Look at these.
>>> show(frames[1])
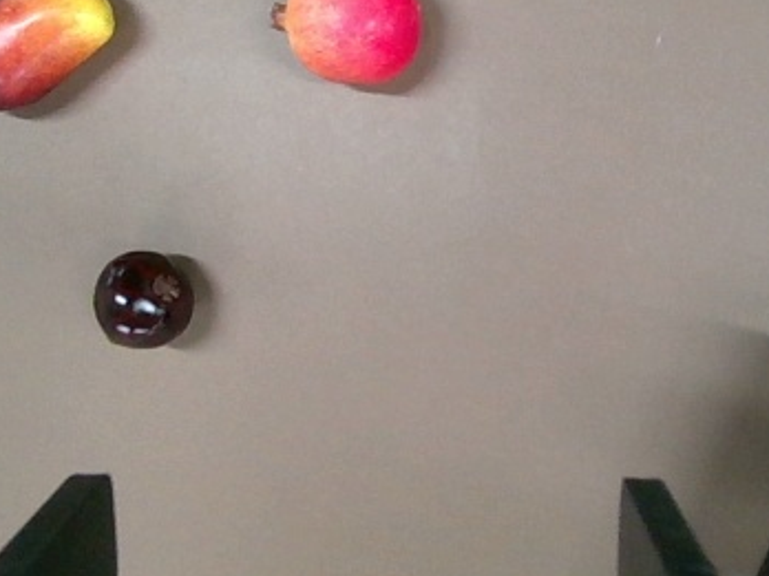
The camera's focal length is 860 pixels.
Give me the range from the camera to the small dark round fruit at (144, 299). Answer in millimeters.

approx. 514 millimeters

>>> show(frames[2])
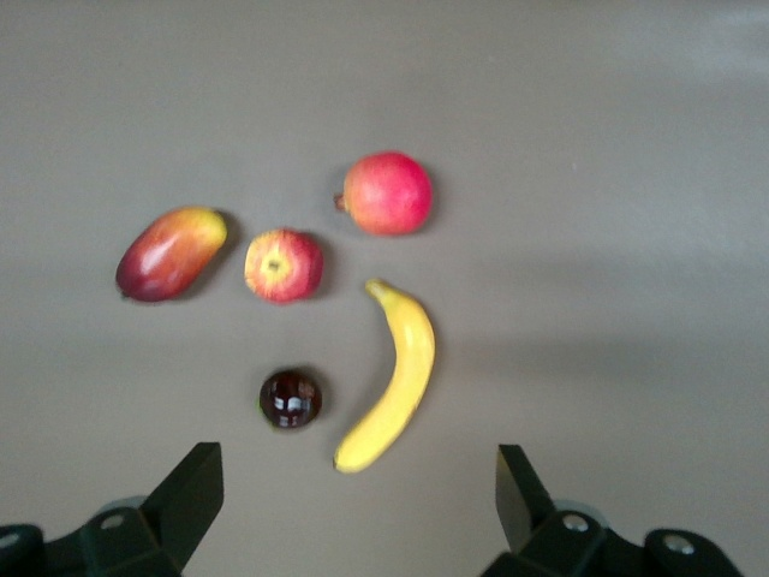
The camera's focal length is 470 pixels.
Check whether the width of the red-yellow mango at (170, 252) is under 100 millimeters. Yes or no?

yes

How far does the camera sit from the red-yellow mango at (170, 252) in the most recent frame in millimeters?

approx. 428 millimeters

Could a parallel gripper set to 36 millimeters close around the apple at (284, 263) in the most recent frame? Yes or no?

no

